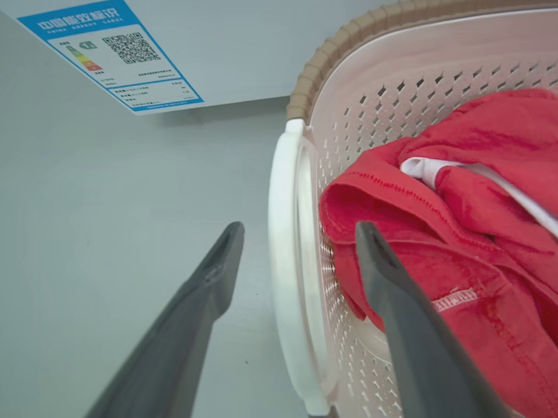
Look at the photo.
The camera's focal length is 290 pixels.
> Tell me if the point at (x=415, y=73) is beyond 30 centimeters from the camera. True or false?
false
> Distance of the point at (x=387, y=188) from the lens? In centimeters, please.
14.9 centimeters.
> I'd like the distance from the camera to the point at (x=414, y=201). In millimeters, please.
The depth is 146 millimeters.
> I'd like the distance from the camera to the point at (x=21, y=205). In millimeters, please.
Estimated at 310 millimeters.
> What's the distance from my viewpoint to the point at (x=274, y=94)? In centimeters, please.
27.3 centimeters, roughly.
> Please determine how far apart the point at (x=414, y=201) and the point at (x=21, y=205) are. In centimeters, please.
38.3 centimeters
